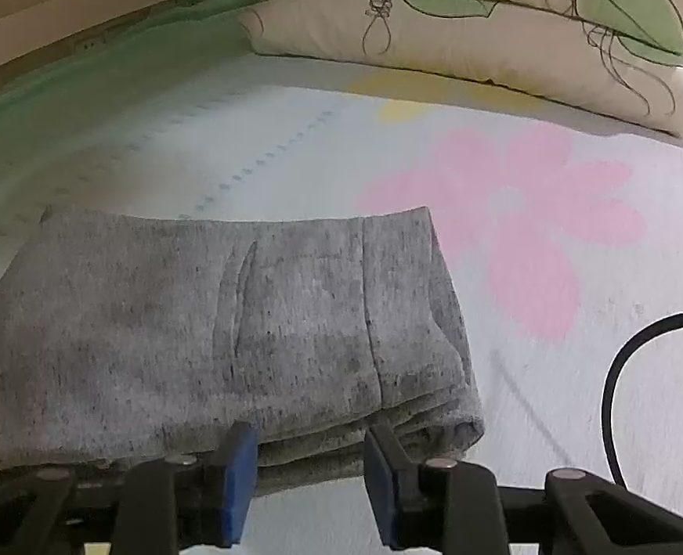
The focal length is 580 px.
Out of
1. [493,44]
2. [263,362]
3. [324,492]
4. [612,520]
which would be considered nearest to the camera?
[612,520]

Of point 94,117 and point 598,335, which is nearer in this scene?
point 598,335

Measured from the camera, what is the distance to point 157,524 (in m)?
0.07

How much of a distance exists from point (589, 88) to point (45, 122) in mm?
659

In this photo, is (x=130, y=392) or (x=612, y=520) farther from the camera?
(x=130, y=392)

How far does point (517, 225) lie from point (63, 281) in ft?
1.10

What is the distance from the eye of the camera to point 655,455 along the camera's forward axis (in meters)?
0.26

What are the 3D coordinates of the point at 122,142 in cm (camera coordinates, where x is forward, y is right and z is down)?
(58.5, -23.3, -14.7)

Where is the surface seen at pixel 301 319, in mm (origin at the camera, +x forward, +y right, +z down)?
(344, -23, 25)

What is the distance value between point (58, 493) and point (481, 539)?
6.2 centimetres

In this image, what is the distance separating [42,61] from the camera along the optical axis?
0.81 meters

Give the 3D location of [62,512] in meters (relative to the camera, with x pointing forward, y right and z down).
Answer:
(0.074, -0.041, 0.034)

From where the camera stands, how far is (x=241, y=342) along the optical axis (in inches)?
12.84

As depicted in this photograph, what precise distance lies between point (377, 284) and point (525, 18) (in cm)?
42.1

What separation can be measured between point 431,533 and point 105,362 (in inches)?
10.57

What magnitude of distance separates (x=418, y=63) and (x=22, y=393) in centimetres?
59.3

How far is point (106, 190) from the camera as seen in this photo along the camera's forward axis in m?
0.50

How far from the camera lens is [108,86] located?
2.485ft

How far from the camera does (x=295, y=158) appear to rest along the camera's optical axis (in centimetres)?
53.4

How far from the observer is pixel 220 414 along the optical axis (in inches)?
11.47

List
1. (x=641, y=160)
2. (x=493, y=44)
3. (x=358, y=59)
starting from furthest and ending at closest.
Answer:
(x=358, y=59) > (x=493, y=44) > (x=641, y=160)

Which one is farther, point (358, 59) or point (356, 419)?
point (358, 59)

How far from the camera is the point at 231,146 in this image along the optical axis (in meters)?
0.56
